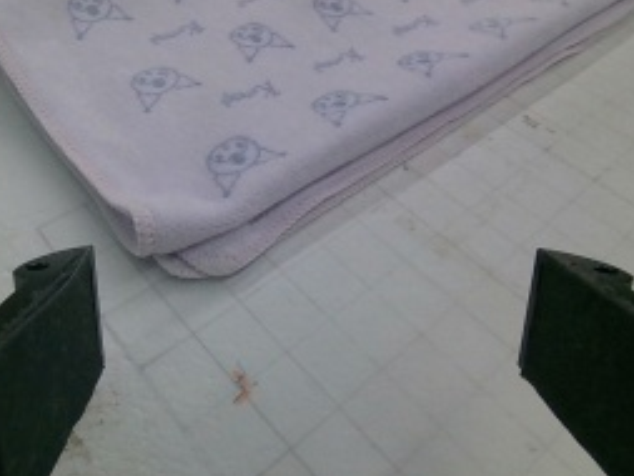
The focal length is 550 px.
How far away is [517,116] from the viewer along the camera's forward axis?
0.887 feet

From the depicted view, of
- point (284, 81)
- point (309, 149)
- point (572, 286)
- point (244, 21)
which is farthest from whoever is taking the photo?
point (244, 21)

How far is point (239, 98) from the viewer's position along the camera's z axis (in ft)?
0.756

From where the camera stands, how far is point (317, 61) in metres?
0.255

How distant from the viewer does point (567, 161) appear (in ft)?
0.833

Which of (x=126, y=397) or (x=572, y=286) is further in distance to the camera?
(x=126, y=397)

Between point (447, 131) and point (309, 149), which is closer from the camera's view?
point (309, 149)

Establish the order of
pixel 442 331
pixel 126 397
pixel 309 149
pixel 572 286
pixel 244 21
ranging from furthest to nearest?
pixel 244 21, pixel 309 149, pixel 442 331, pixel 126 397, pixel 572 286

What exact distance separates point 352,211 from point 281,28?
109mm

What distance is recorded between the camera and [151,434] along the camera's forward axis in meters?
0.150

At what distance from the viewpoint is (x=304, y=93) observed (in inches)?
9.37

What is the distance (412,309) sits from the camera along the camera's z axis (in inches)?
7.51

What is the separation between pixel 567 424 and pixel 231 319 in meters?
0.110

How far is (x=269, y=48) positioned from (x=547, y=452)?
7.80 inches

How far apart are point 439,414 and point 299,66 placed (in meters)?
0.162

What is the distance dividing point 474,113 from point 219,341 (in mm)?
170

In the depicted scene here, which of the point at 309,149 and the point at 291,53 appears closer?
the point at 309,149

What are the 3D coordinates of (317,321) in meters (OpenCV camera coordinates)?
(-0.001, 0.028, 0.182)

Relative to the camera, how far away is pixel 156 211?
177 millimetres

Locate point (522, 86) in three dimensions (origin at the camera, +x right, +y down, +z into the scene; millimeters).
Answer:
(102, -76, 288)

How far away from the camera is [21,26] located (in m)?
0.227

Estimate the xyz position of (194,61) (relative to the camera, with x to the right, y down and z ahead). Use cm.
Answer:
(-5.6, -8.0, 24.4)

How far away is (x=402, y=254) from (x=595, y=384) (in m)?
0.121
